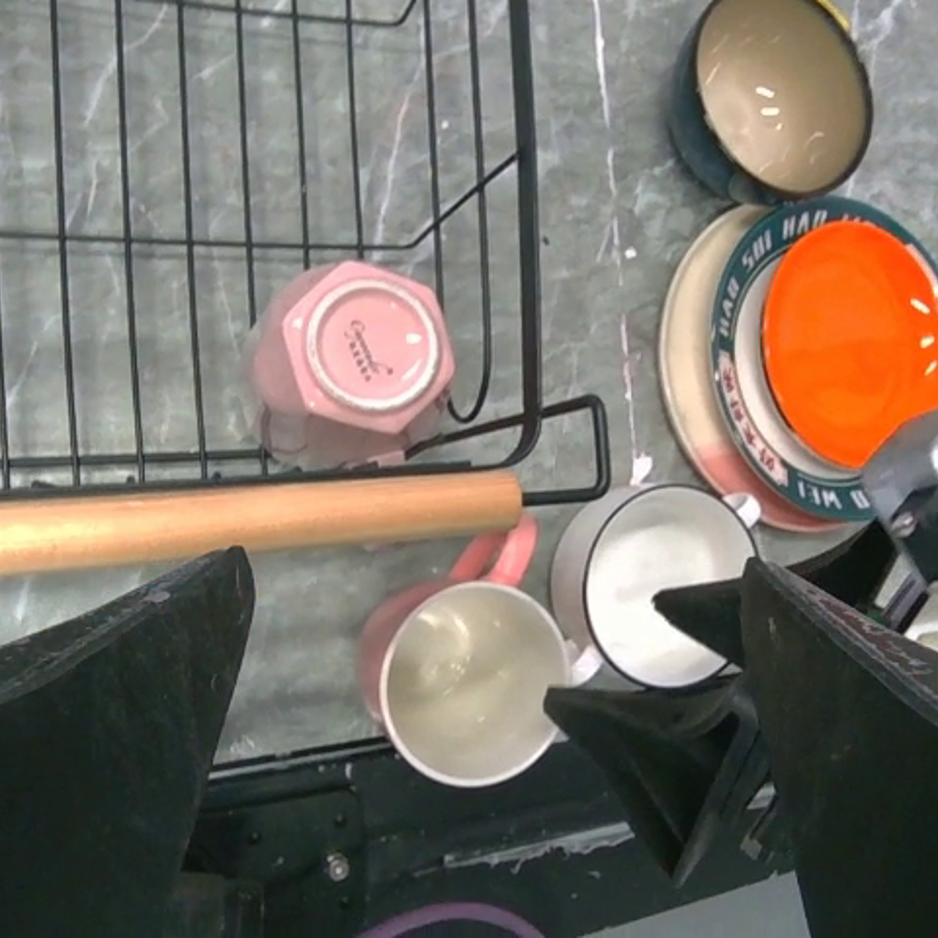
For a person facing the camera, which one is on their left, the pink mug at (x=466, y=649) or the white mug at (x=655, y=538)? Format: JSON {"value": "the white mug"}
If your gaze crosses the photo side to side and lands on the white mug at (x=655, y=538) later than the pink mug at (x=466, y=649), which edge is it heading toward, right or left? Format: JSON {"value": "right"}
